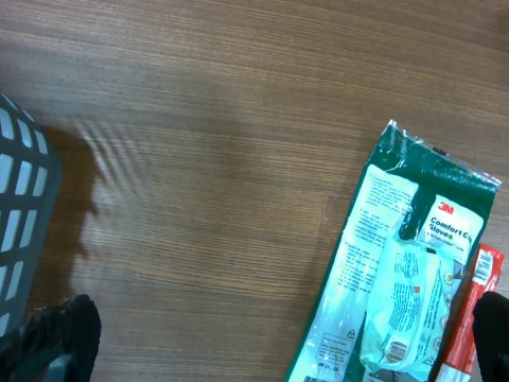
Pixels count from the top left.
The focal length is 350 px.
1. Which side of the image centre is crowded by the grey slatted basket at <7, 160>, left or right?
Left.
2. If the goal is to get the package at <422, 192> farther from the photo's vertical midline, should I tap its left or right side?
Left.
3. Is the package at <422, 192> farther from the left or right edge of the photo?
Left.
